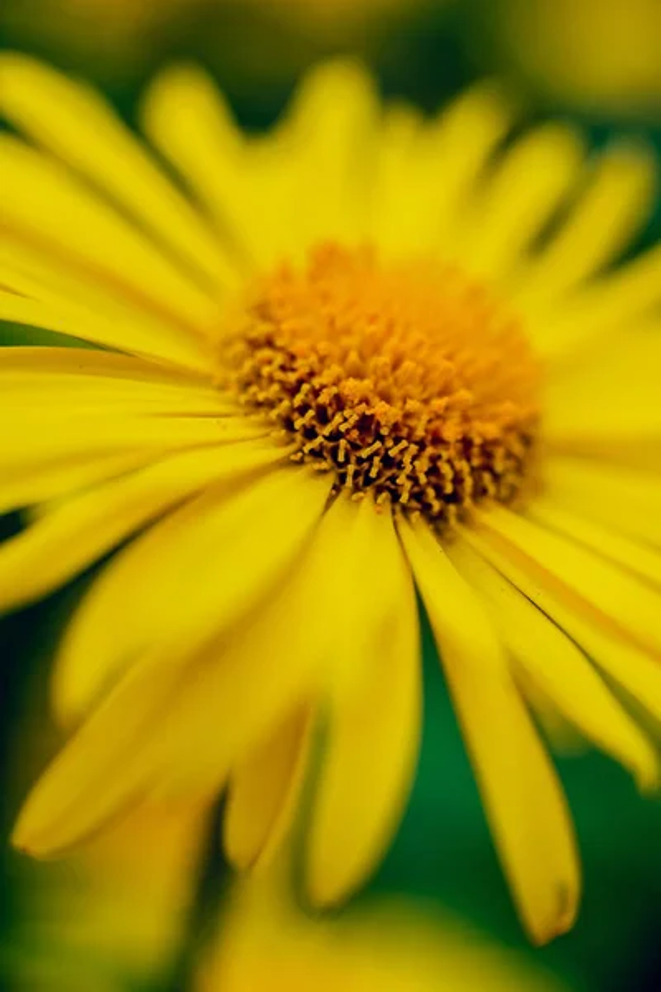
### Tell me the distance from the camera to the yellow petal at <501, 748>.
4.0 in

